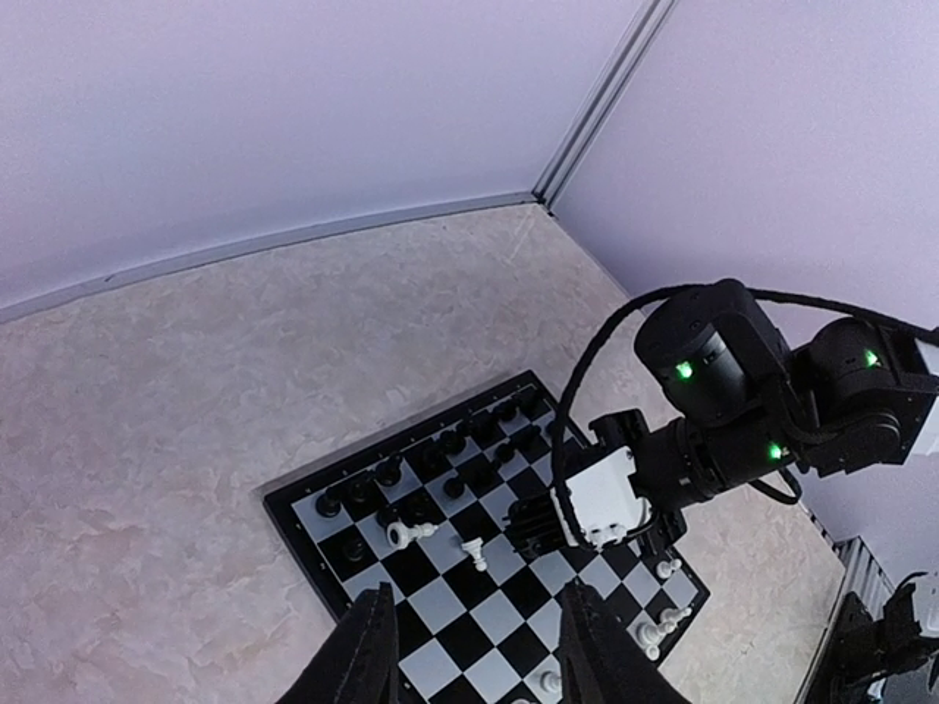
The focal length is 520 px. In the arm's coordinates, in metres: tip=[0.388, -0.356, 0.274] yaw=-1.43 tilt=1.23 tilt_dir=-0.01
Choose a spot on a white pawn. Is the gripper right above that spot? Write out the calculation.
White pawn: pixel (399, 534)
Spot straight below the gripper: (318, 691)
Offset right in the picture ≈ 0.040 m
Offset up in the picture ≈ 0.109 m
Picture right, in the arm's axes = (cos(yaw), sin(yaw)) = (cos(-1.43), sin(-1.43)) = (0.140, -0.990)
Picture up, in the arm's axes = (-sin(yaw), cos(yaw)) = (0.990, 0.140)
Move = offset right × picture right + offset up × picture up = 0.040 × (0.140, -0.990) + 0.109 × (0.990, 0.140) = (0.114, -0.024) m
Goal = tip + move = (0.388, -0.356) + (0.114, -0.024) = (0.502, -0.380) m
Length of the move = √(0.114² + (-0.024)²) = 0.116 m
Lined up (within 0.02 m)? 0.116 ≥ 0.02, so no
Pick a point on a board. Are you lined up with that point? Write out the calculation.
Board: pixel (477, 631)
Spot straight below the gripper: (318, 691)
Offset right in the picture ≈ 0.104 m
Offset up in the picture ≈ 0.051 m
Picture right, in the arm's axes = (cos(yaw), sin(yaw)) = (cos(-1.43), sin(-1.43)) = (0.140, -0.990)
Picture up, in the arm's axes = (-sin(yaw), cos(yaw)) = (0.990, 0.140)
Move = offset right × picture right + offset up × picture up = 0.104 × (0.140, -0.990) + 0.051 × (0.990, 0.140) = (0.065, -0.096) m
Goal = tip + move = (0.388, -0.356) + (0.065, -0.096) = (0.453, -0.452) m
Length of the move = √(0.065² + (-0.096)²) = 0.116 m
Lined up (within 0.02 m)? 0.116 ≥ 0.02, so no
